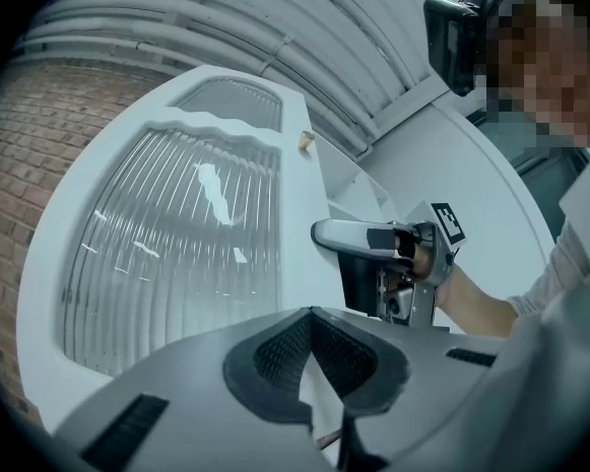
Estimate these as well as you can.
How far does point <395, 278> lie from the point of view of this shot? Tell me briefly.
The range from the camera to point <395, 278> is 0.151 meters.

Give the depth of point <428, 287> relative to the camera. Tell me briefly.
From where the picture was taken, point <428, 287> is about 0.133 meters away.

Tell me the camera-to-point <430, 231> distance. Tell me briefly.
The depth of point <430, 231> is 0.122 meters.

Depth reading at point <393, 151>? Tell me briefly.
Along the camera's viewing axis, point <393, 151> is 1.044 meters out.

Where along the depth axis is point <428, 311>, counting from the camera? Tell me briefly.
Point <428, 311> lies at roughly 0.130 meters from the camera.

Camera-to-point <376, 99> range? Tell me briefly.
The z-distance from the camera to point <376, 99> is 0.975 meters.

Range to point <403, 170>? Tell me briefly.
Seen from the camera, point <403, 170> lies at a depth of 0.959 meters.

